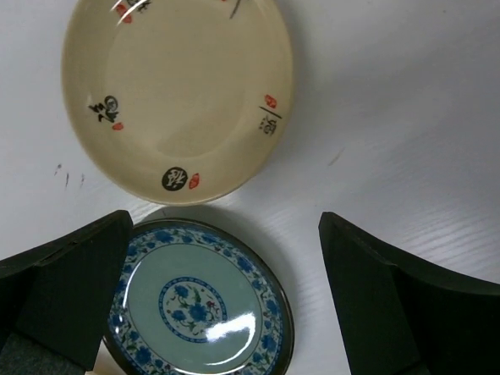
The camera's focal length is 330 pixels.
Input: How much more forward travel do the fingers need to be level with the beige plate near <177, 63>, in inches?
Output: 4.3 in
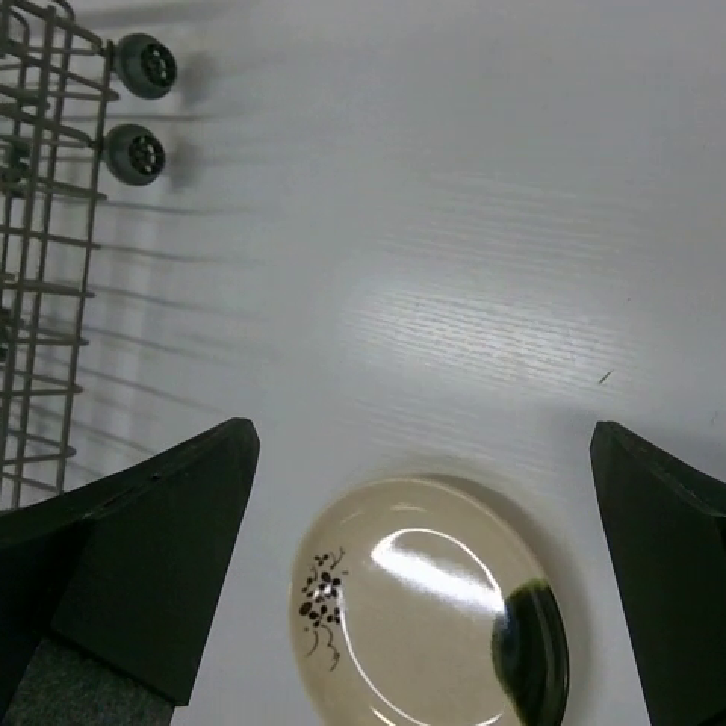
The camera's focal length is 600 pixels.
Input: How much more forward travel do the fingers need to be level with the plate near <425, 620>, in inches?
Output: 0.3 in
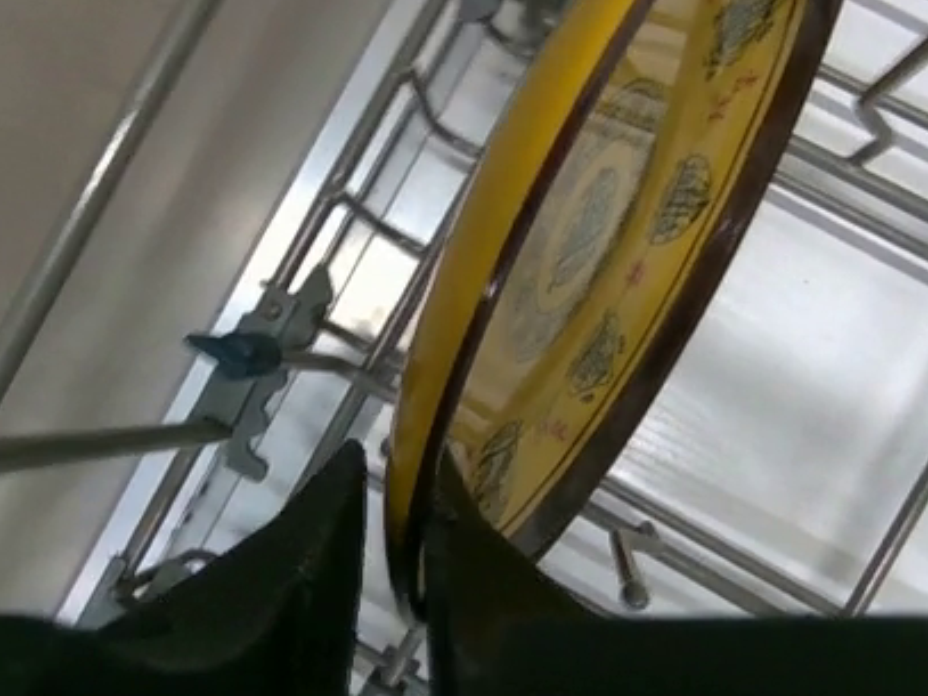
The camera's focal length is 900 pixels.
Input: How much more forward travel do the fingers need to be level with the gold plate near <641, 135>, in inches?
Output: 2.1 in
